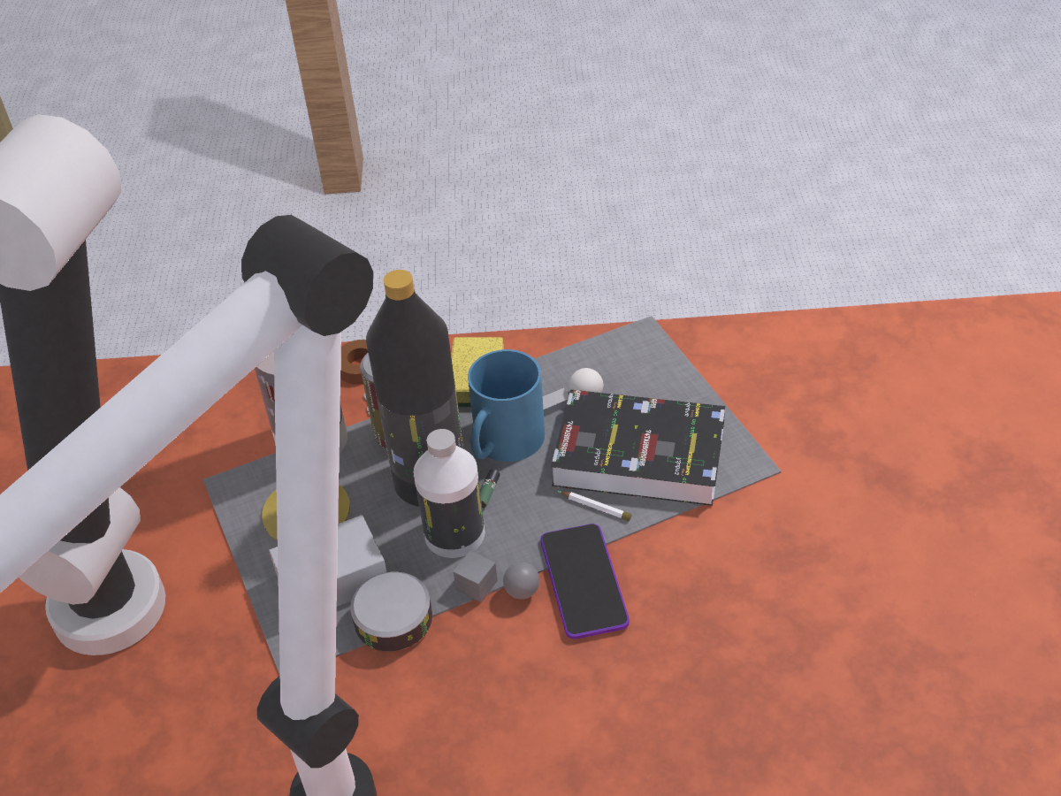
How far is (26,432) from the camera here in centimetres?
117.6

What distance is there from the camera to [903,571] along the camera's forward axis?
1.423m

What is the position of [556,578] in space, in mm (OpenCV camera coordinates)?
(29, 199, 1426)

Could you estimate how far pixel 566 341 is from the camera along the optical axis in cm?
171.1

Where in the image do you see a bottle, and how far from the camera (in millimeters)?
(410, 378), 1369 millimeters

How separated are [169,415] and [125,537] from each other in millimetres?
566

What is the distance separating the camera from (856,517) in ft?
4.852

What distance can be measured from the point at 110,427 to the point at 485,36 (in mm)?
3199

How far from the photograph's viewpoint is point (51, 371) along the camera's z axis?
1.103 m

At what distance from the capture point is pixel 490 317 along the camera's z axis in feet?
9.708

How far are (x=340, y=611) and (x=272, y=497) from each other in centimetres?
19.1

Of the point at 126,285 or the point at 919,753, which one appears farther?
the point at 126,285

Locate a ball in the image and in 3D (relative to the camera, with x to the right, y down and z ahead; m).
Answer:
(586, 380), at (0.069, -0.021, 1.597)

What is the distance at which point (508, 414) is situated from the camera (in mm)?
1505

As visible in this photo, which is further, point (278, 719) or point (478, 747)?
point (478, 747)

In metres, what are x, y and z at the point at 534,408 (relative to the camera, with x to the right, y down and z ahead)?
(0.005, 0.012, 1.520)

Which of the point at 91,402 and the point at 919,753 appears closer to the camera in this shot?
the point at 91,402

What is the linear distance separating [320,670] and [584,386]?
2.018ft

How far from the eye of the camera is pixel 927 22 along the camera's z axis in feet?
12.354
